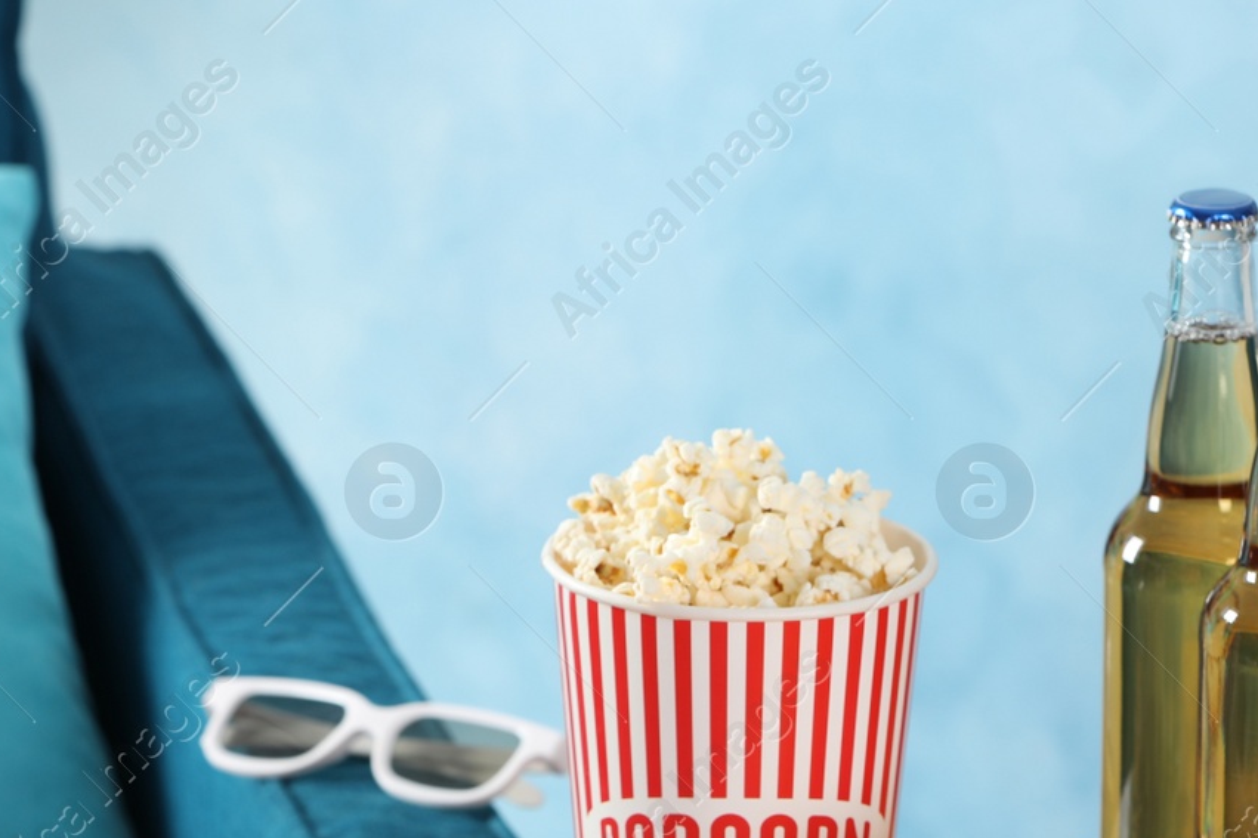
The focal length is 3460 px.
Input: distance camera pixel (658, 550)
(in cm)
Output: 105 centimeters
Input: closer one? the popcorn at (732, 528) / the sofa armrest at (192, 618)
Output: the popcorn
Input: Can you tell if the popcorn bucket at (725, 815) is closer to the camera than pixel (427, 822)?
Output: yes
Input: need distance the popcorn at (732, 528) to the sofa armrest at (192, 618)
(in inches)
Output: 18 inches
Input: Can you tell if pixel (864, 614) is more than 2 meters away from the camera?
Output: no
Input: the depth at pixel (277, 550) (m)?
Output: 1.51 meters
